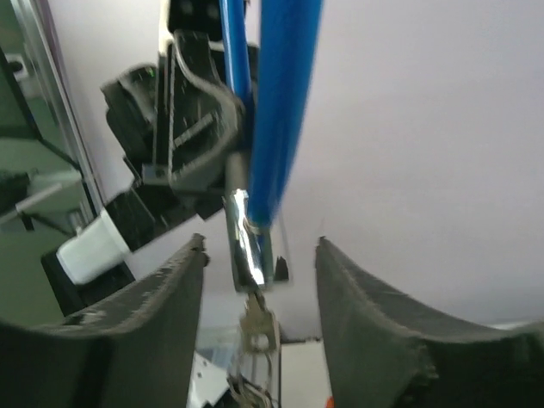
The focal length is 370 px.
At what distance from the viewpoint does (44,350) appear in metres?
0.043

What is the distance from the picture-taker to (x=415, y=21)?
0.568 meters

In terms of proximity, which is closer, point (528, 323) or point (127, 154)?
point (127, 154)

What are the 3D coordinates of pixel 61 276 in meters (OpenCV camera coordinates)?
(-0.264, 0.091, 0.458)

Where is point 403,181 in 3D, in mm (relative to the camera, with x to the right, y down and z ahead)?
(234, -41, 667)

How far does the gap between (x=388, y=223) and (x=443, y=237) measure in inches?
4.28

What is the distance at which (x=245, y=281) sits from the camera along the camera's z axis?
13.6cm

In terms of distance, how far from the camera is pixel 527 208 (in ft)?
2.217

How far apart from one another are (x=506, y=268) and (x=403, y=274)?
0.644 ft

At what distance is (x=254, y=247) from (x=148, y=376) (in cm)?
6.3

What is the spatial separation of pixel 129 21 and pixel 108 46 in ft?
0.176

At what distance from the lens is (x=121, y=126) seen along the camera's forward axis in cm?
31.6

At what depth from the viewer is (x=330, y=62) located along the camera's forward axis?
1.954ft

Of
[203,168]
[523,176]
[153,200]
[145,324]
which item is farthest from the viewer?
[523,176]

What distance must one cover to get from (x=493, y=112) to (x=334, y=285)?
628 mm

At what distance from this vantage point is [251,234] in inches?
5.39

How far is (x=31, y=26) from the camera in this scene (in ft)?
1.844

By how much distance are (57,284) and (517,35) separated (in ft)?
2.463

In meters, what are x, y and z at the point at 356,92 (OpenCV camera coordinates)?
(0.139, -0.183, 0.612)

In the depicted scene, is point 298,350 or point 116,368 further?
point 298,350

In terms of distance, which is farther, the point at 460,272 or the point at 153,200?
the point at 460,272

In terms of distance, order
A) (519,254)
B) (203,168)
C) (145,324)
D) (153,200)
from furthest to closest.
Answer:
1. (519,254)
2. (153,200)
3. (203,168)
4. (145,324)

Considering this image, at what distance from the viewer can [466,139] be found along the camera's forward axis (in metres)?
0.634
